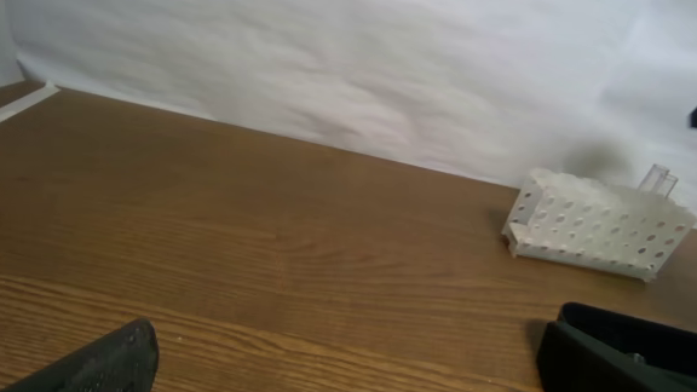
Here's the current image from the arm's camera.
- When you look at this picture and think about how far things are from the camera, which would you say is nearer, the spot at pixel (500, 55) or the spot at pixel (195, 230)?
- the spot at pixel (195, 230)
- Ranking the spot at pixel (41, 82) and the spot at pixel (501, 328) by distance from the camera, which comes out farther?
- the spot at pixel (41, 82)
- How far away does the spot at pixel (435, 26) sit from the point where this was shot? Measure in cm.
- 53.7 centimetres
